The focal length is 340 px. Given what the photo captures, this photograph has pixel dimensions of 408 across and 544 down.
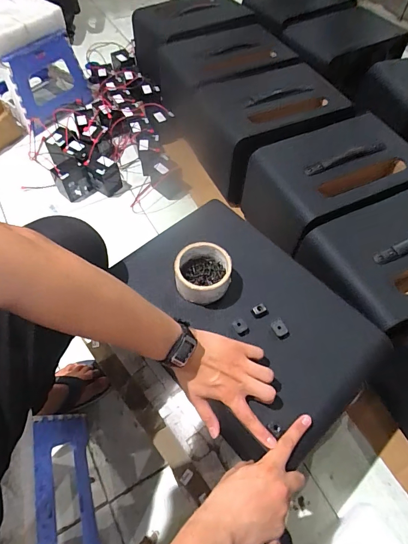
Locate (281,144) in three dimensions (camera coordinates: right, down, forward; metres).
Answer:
(0.203, -0.335, 0.899)

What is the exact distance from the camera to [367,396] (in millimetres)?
783

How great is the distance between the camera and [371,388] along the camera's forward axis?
78.0 centimetres

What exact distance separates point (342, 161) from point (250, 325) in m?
0.587

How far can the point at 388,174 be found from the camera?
879 millimetres

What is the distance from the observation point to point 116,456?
2.500 ft

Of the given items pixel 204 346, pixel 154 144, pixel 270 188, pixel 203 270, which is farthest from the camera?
pixel 154 144

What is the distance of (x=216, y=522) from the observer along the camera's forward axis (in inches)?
14.54

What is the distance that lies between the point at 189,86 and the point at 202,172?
1.013 ft

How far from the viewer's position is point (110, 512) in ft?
2.319

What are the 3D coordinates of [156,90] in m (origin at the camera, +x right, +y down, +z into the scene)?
(-0.178, -0.685, 1.294)

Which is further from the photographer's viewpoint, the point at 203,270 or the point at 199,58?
the point at 199,58

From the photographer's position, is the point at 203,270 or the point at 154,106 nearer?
the point at 203,270

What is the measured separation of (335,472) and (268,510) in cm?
43.9

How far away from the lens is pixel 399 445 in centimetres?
77.6

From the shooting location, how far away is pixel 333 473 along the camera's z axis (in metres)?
0.743

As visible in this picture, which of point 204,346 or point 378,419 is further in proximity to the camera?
point 378,419

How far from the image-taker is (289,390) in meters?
0.487

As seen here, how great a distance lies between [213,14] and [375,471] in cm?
161.3

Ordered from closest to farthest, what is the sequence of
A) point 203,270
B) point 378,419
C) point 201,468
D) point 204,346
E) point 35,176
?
1. point 204,346
2. point 203,270
3. point 201,468
4. point 378,419
5. point 35,176

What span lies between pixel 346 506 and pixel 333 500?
3.2cm

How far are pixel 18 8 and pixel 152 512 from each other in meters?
1.615

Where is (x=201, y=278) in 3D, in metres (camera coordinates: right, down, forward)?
(-0.005, 0.010, 0.558)
